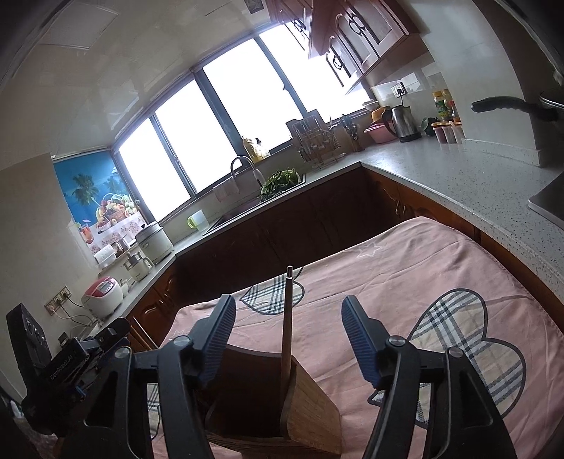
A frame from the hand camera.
Question: How far away from the viewer does the spot at pixel (425, 84) sit? Measure in cm. Roughly is fine. Don't use digits.
Answer: Seventy-four centimetres.

Question: How far away from the viewer does the spot at pixel (209, 344) sit? Measure in cm. Roughly is fine. Don't use digits.
Answer: Eight centimetres.

Question: How far away from the viewer does the spot at pixel (224, 147) sit? Measure in cm. Roughly is fine. Don't use digits.
Answer: One hundred seventy-seven centimetres.

Question: How far away from the viewer does the spot at pixel (217, 314) sit? Measure in cm. Roughly is fine. Don't use digits.
Answer: Nine centimetres.

Question: How far away from the viewer does the spot at pixel (413, 270) sit? Measure in cm. Roughly is fine. Don't use digits.
Answer: Thirty-two centimetres.

